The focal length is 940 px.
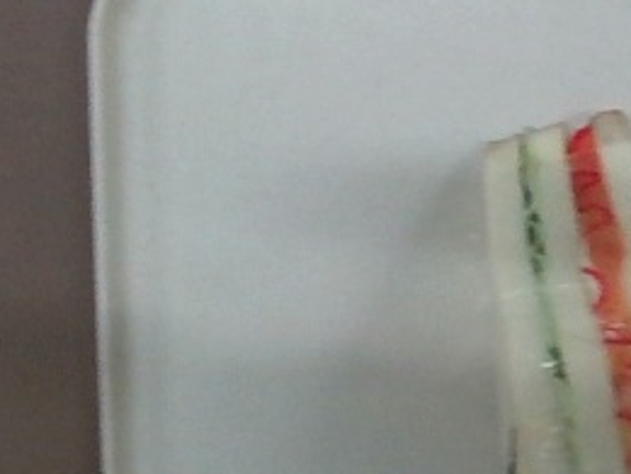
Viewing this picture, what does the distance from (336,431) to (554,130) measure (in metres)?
0.134

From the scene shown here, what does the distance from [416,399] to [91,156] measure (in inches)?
5.56

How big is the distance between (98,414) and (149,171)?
0.095m

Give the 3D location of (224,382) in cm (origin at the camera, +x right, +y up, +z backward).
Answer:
(-3.1, -5.2, -34.8)

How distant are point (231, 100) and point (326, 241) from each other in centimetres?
5.7

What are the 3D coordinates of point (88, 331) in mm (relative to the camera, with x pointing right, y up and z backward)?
(-80, -34, -356)

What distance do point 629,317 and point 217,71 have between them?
15.7 centimetres

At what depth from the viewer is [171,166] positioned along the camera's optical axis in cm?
33.3

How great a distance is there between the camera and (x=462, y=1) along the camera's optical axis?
0.299 m

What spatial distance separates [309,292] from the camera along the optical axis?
334 mm

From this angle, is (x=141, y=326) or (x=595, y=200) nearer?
(x=595, y=200)

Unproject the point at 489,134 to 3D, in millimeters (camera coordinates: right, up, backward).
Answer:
(58, 34, -308)

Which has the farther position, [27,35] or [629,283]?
[27,35]

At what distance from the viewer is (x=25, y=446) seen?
37.3cm

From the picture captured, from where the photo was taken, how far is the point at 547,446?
0.250m

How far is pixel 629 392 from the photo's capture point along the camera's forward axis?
9.75 inches

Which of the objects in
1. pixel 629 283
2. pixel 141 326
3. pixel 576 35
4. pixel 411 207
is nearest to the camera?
pixel 629 283

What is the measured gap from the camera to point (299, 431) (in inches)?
13.66

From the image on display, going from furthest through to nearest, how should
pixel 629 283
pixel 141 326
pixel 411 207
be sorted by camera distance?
pixel 141 326
pixel 411 207
pixel 629 283

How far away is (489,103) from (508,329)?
0.263 ft

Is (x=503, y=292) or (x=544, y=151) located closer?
(x=503, y=292)

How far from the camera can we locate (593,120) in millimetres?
295

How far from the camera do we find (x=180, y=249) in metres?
0.339
